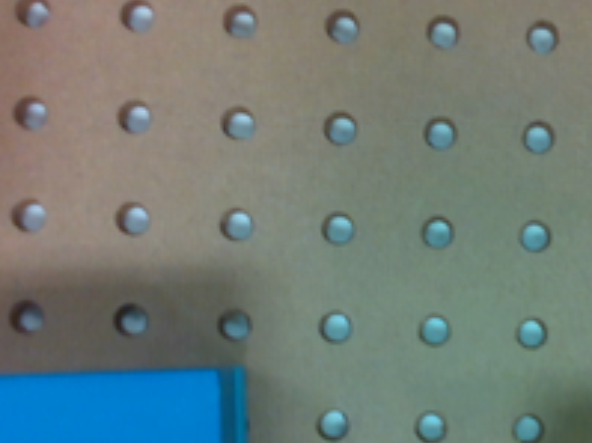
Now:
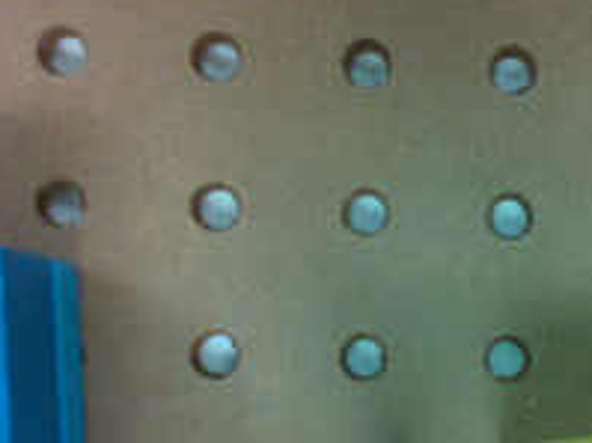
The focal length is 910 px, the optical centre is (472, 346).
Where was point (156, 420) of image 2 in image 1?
out of view
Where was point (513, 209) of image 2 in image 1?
[534, 327]
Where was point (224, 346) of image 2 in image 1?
[338, 419]
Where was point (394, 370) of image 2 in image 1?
[451, 436]
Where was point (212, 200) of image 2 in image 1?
[332, 321]
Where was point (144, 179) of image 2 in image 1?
[289, 309]
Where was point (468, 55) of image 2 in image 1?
[505, 225]
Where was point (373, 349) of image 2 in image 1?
[437, 422]
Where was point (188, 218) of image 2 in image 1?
[318, 335]
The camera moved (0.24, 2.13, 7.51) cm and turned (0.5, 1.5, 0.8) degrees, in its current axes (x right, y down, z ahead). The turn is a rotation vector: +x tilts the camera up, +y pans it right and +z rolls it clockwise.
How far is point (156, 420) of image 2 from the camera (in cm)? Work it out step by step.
Match in image 1: out of view, so can't triangulate
Depth: about 15.4 cm
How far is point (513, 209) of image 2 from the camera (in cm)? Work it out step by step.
Match in image 1: (534, 327)
Lens distortion: small
Without the rotation = (534, 327) rotated by (-0.5, -1.5, -0.8) degrees = (510, 334)
Parallax in y = 334 - 209 = 125 px
Pixels from centre = 334 - 346 = -12 px
Depth = (focal length * move down - pixels from centre * move ahead) / parallax = (910 * 2.13 - (-12) * 7.51) / 125 = (1938.3 - (-90.12)) / 125 = 2028.42 / 125 = 16.2 cm
